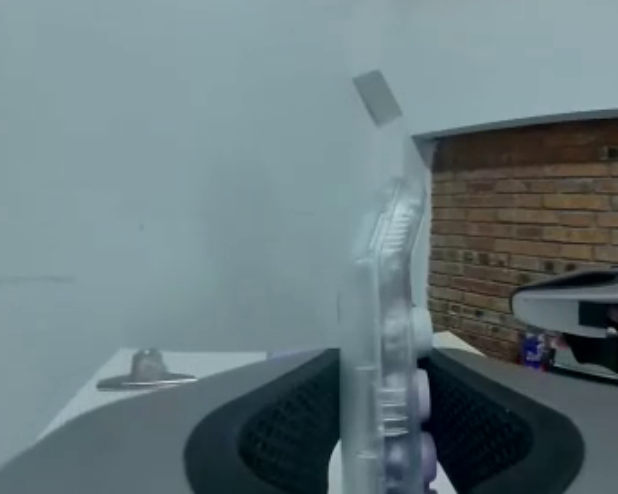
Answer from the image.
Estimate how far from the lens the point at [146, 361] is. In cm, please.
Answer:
About 51.4 centimeters from the camera.
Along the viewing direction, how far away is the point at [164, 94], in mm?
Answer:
698 millimeters or so.
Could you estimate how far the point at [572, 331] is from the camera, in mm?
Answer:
The depth is 137 millimeters.
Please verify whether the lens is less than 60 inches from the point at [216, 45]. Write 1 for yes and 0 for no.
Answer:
1
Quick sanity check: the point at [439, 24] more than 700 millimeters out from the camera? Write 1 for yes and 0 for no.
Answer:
1
